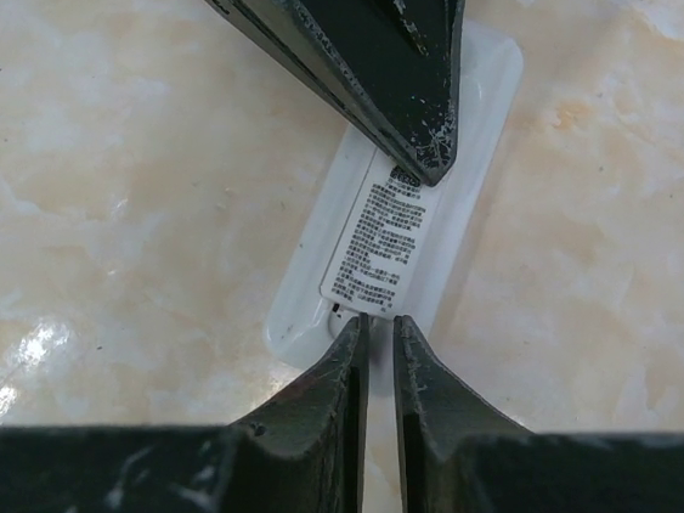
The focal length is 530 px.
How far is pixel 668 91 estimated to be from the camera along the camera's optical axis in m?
0.19

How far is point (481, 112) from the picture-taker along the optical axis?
0.18m

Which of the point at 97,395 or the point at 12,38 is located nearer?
the point at 97,395

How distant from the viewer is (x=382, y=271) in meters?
0.16

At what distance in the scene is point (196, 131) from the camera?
0.19m

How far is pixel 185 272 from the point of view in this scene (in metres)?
0.18

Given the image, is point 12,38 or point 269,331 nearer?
point 269,331

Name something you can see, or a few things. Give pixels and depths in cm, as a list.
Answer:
- remote control (406, 220): 16.5 cm

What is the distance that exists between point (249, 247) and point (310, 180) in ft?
0.10

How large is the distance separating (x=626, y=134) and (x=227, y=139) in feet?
0.48

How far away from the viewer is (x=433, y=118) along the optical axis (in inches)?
5.57

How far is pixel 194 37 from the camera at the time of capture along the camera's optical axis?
0.20 m

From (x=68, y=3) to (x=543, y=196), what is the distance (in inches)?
7.40

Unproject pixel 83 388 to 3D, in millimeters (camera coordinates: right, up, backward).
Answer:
(-82, -42, -175)

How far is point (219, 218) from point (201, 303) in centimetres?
2.9

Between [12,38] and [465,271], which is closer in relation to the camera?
[465,271]

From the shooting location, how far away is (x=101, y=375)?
0.18 metres

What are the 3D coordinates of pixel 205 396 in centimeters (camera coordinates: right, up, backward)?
(-4.3, -4.5, -17.3)
